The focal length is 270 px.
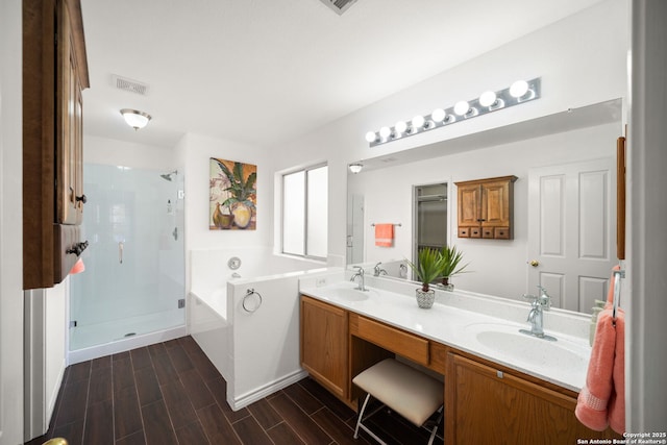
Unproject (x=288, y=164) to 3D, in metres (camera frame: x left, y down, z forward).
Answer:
(0.60, -0.77, 3.49)

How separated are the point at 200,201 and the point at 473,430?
3307 millimetres

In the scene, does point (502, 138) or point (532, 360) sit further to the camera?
point (502, 138)

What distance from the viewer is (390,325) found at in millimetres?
1597

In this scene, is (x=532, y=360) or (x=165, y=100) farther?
(x=165, y=100)

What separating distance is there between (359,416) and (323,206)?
195cm

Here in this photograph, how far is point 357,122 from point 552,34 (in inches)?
57.2

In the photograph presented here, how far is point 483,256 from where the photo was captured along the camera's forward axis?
1.70 metres

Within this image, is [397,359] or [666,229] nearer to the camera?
[666,229]

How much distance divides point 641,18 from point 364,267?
7.04 feet

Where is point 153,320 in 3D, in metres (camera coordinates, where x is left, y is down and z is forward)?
(2.16, 1.18, 3.19)

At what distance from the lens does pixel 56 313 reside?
7.06ft

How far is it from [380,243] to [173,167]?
10.5 feet

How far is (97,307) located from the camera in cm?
305

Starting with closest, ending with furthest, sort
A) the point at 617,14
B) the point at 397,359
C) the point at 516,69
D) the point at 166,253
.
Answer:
1. the point at 617,14
2. the point at 516,69
3. the point at 397,359
4. the point at 166,253

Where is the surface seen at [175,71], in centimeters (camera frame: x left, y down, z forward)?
(114, -109, 192)

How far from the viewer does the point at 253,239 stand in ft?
12.4

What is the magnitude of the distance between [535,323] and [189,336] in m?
3.41

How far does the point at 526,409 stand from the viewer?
1.07 metres

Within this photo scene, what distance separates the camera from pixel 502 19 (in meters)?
1.42

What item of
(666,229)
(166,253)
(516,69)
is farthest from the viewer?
(166,253)

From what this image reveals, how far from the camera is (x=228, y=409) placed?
6.31 feet

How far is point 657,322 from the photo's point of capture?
1.37 ft
